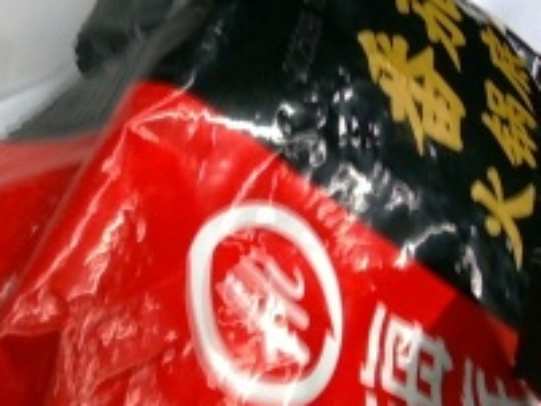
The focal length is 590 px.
**Now find how far the packet at (275,326) is from pixel (423,369). Measure in mm. No need to be exact. Answer in JSON.**
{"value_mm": 24}

**how far away is the packet at (275,326) from the camera in this shot
Measure in mm. No need to be exact. Answer in JSON.**
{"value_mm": 71}

**distance camera pixel (213,248)
Measure in mm. No need to be exact. Answer in JSON.**
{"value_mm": 69}

**Between pixel (356,227) and pixel (423,149), what's the distance (mm)? No need to be exact. Answer in JSON.**
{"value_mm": 20}

